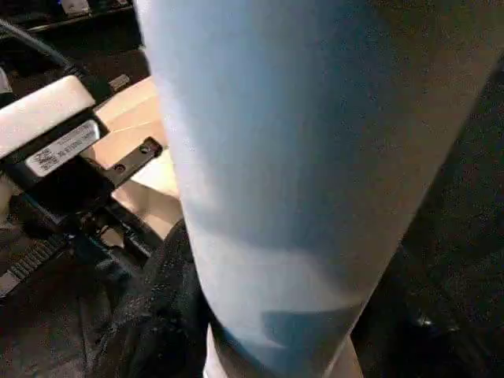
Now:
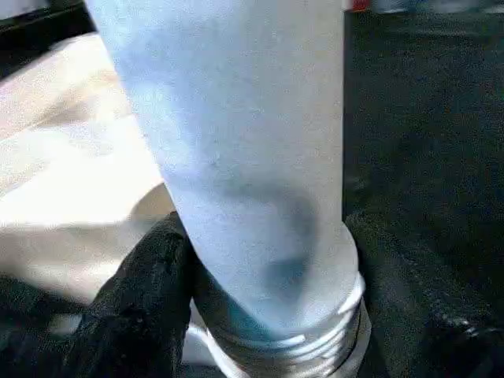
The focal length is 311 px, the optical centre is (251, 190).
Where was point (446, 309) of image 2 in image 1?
on the gripper
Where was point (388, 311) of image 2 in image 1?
on the gripper
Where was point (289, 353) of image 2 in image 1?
out of view
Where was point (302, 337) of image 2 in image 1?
out of view
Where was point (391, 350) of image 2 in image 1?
on the gripper
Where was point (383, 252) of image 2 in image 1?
on the gripper
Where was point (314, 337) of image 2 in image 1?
out of view
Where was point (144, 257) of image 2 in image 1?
on the gripper
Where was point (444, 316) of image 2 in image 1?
on the gripper
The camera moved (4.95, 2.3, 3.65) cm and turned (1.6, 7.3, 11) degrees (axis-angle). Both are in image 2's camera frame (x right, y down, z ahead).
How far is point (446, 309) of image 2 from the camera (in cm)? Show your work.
In image 1: it moves with the camera, so can't triangulate
Estimated depth ≈ 6.1 cm
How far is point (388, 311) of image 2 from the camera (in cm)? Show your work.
In image 1: it moves with the camera, so can't triangulate
Estimated depth ≈ 7.5 cm
